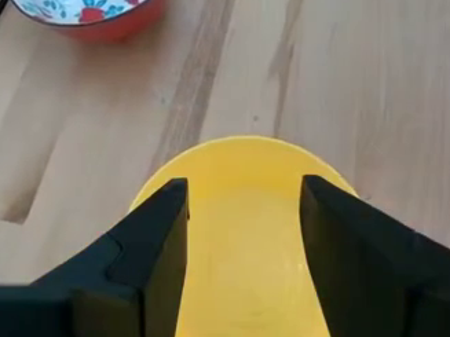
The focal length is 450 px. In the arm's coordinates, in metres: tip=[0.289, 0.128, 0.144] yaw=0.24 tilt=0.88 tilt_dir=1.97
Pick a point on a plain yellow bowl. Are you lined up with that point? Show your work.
Plain yellow bowl: pixel (237, 240)
Spot straight below the gripper: (268, 284)
Error right in the picture ≈ -0.015 m
Error up in the picture ≈ 0.023 m
Picture right, in the arm's axes = (cos(yaw), sin(yaw)) = (cos(0.24), sin(0.24)) = (0.971, 0.238)
Picture up, in the arm's axes = (-sin(yaw), cos(yaw)) = (-0.238, 0.971)
Move = error right × picture right + error up × picture up = -0.015 × (0.971, 0.238) + 0.023 × (-0.238, 0.971) = (-0.020, 0.019) m
New position = tip + move = (0.289, 0.128) + (-0.020, 0.019) = (0.269, 0.147) m
Length of the move = √((-0.020)² + 0.019²) = 0.028 m
Lined up (within 0.02 m)? 0.028 ≥ 0.02, so no
